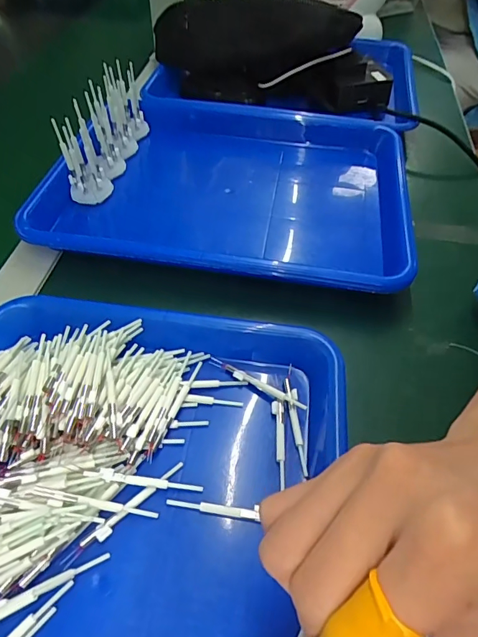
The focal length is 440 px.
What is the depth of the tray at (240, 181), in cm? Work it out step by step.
Endpoints: (19, 208), (417, 264)
Real size ≈ 39.8 cm
Size in the image = √((417 - 19)² + (264 - 208)²) = 402 px
Distance = focal length · real size / size in the image = 440 · 39.8 / 402 = 43.6 cm
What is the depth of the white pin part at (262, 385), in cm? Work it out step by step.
Endpoints: (211, 359), (306, 406)
Real size ≈ 7.3 cm
Size in the image = √((306 - 211)² + (406 - 359)²) = 106 px
Distance = focal length · real size / size in the image = 440 · 7.3 / 106 = 30.3 cm
